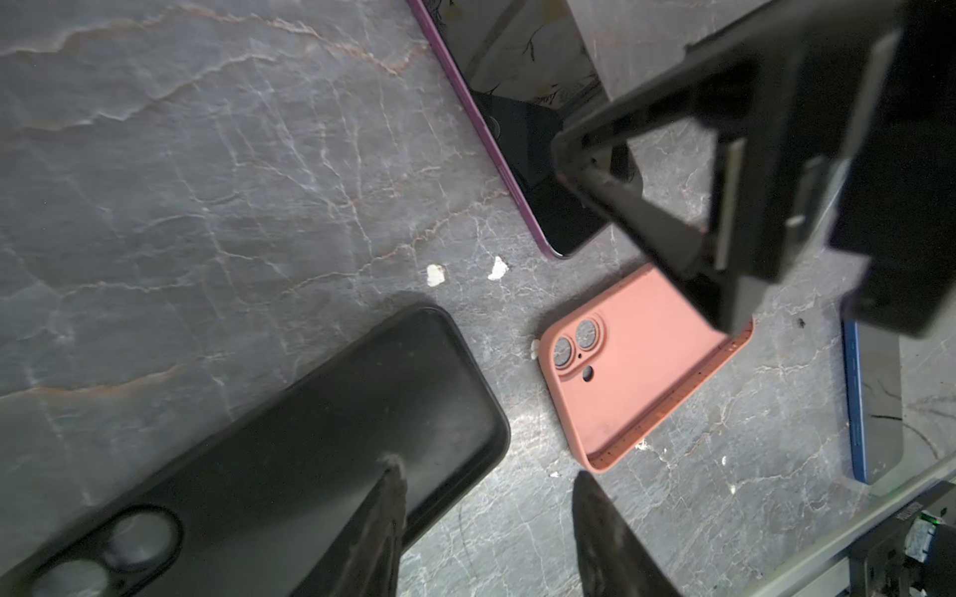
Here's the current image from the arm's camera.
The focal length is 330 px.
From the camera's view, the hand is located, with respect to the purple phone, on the left.
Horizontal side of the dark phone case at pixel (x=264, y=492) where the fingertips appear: right
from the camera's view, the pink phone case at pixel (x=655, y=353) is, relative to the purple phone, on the right.
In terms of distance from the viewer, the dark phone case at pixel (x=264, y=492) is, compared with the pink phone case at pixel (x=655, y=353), closer.
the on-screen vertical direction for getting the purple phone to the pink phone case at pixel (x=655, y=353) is down
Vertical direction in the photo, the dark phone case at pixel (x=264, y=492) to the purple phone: up.
